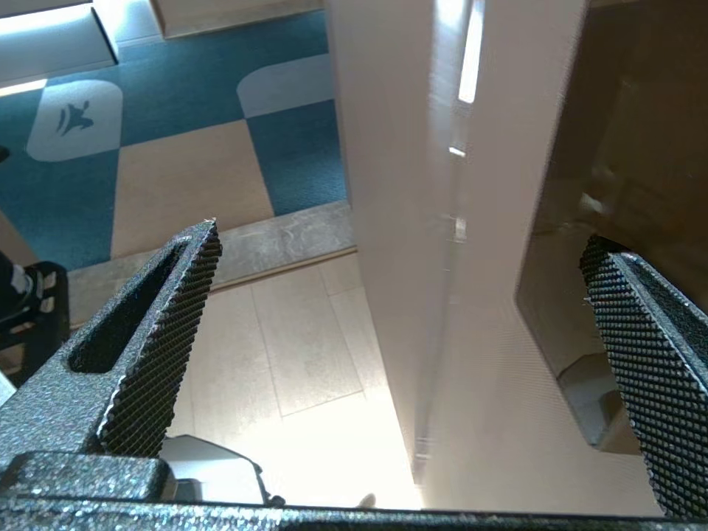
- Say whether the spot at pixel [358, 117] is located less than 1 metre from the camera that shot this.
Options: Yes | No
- Yes
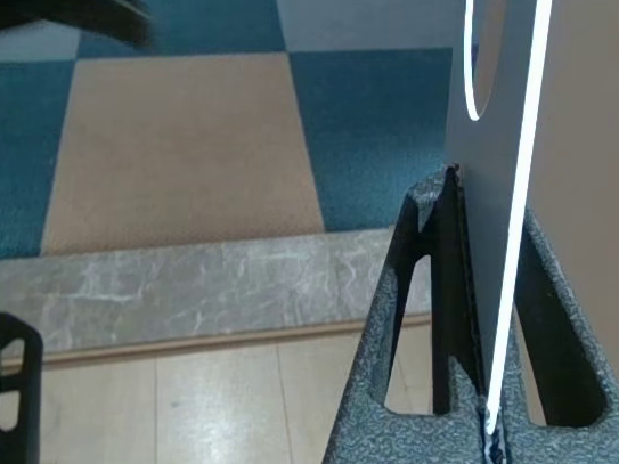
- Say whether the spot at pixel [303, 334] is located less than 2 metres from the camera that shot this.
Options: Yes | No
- Yes
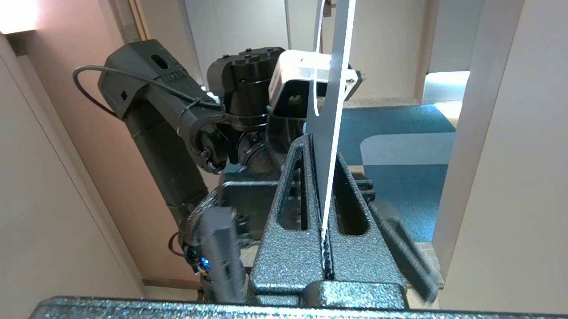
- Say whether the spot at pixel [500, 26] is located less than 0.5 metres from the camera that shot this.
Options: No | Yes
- No
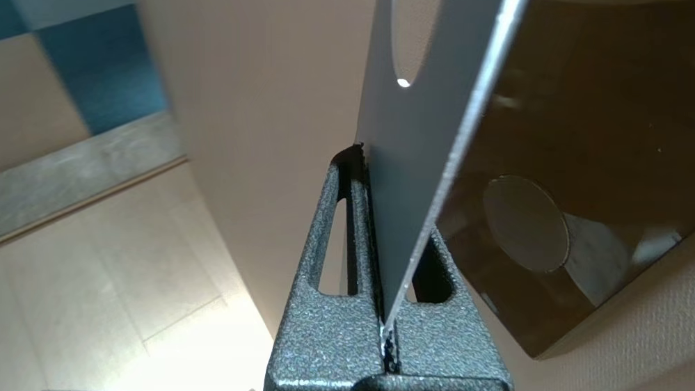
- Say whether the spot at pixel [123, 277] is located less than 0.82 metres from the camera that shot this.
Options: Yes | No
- No
